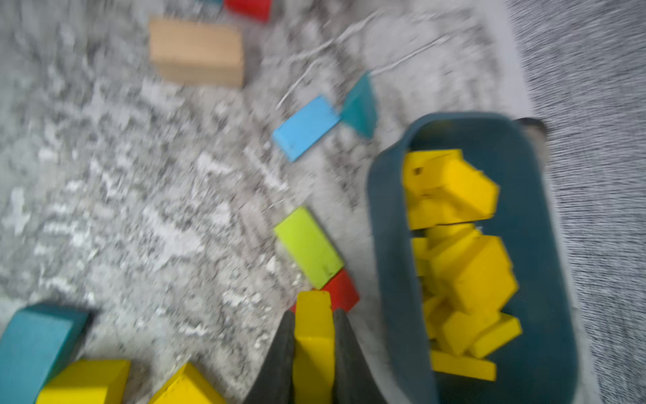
Input: In this picture, how far from the camera is the yellow bar at (313, 344)? (in centimeters)
Output: Roughly 7.2 cm.
Input: Along the viewing direction, how far away is the bin at (391, 244)? (in centimeters)
Output: 18.0 cm from the camera.
Input: what depth is the red block at (344, 290) at
(in centimeters)
Output: It's 19.2 cm away.
Input: Is the gap between the camera and pixel (417, 284) smaller than 8.7 cm? Yes or no?
Output: no
Input: How far does pixel (327, 214) lie from the point of view of this shot? (in centimeters)
Output: Its depth is about 21.1 cm.
